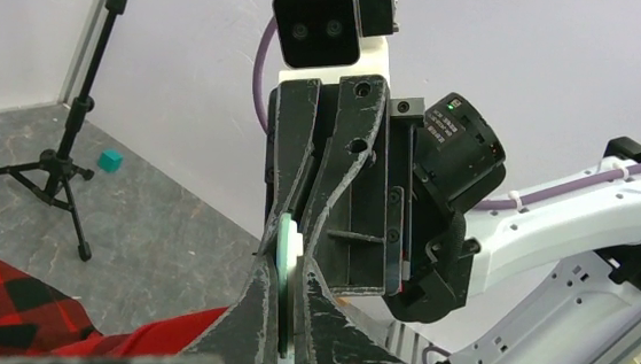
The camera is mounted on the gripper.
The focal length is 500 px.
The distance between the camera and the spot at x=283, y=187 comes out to 0.196m.
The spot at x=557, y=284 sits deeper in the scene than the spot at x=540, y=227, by 0.109m.
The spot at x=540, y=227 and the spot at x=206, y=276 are 0.464m apart.
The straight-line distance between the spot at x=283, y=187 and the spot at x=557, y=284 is 0.393m.
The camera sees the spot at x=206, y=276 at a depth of 0.692m.
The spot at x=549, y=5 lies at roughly 0.708m from the camera.
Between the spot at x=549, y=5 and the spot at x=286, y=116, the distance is 0.618m.
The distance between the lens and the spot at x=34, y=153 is 0.708m.
